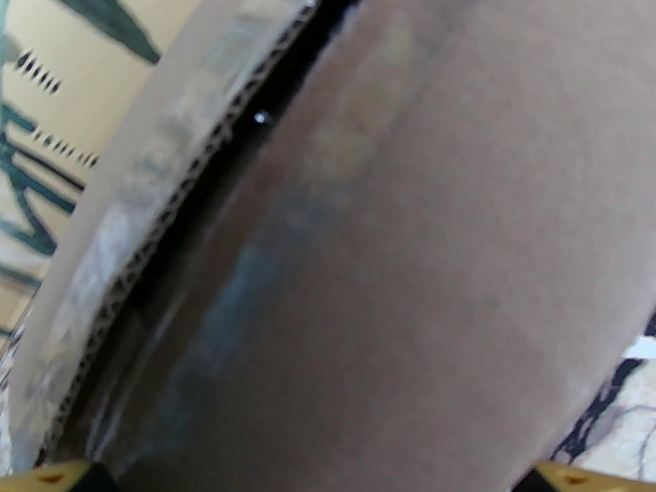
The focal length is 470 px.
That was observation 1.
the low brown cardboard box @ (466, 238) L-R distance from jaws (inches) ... right 1.1
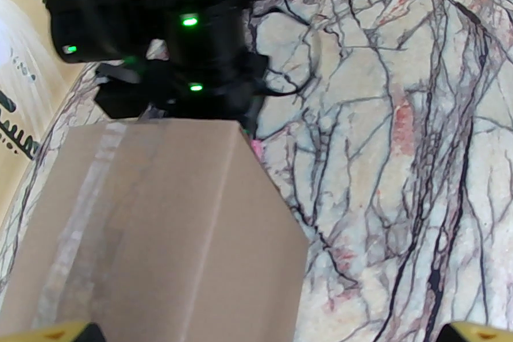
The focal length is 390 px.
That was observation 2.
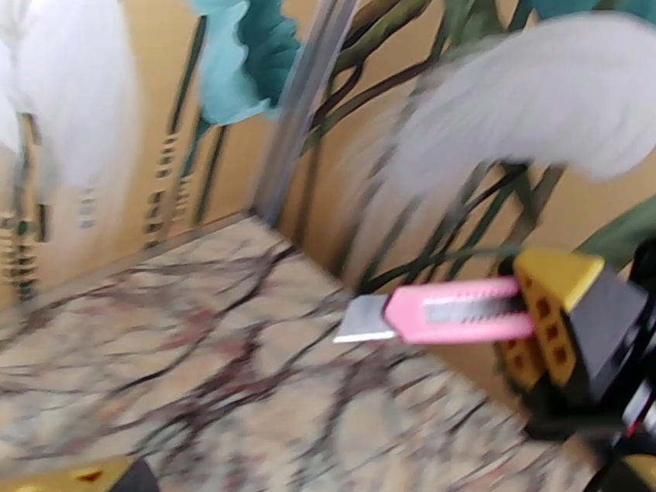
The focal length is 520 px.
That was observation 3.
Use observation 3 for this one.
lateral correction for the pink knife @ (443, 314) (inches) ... right 1.5
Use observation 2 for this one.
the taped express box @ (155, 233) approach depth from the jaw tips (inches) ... 2.8
